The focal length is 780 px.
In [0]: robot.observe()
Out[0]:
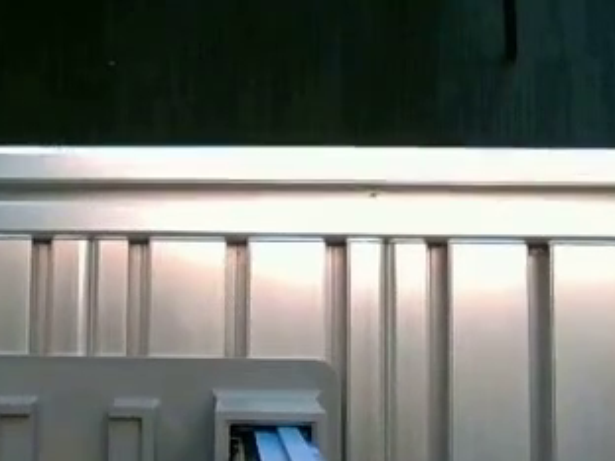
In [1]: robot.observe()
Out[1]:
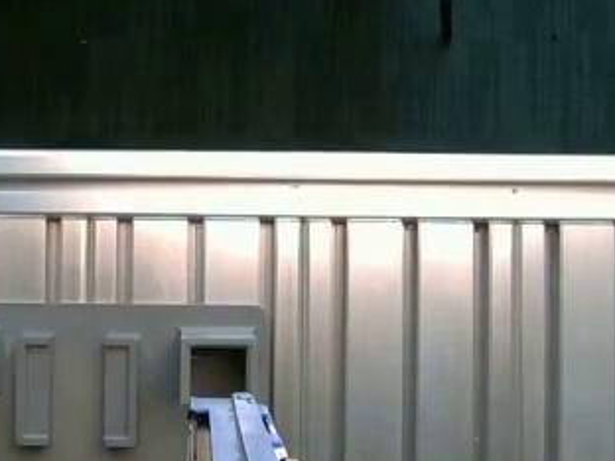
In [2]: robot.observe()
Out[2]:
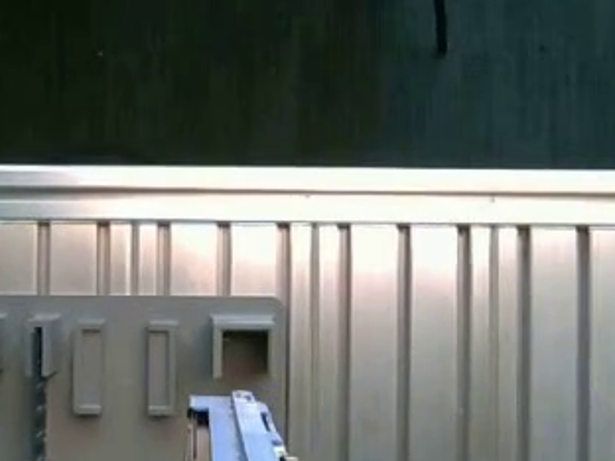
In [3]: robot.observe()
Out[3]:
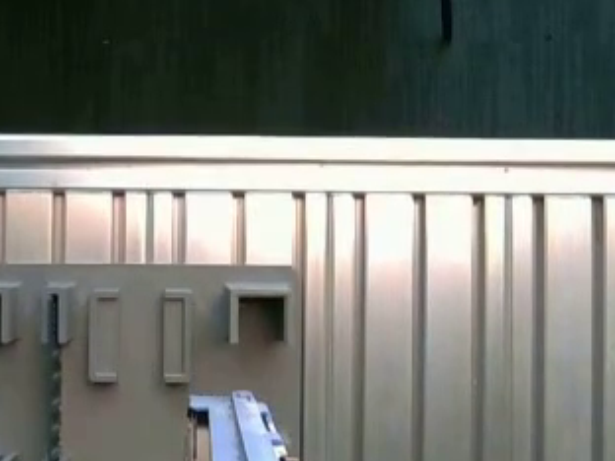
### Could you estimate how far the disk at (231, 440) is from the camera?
18.9 cm

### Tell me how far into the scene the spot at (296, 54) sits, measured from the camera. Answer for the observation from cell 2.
134.8 cm

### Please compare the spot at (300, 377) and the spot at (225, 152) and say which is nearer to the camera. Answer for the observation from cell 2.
The spot at (300, 377)

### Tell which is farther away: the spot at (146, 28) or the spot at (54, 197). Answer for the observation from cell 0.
The spot at (146, 28)

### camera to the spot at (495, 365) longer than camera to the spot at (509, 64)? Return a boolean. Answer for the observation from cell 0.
False

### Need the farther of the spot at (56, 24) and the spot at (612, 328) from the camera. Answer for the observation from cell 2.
The spot at (56, 24)

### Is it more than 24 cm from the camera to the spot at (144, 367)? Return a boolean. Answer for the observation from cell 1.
True

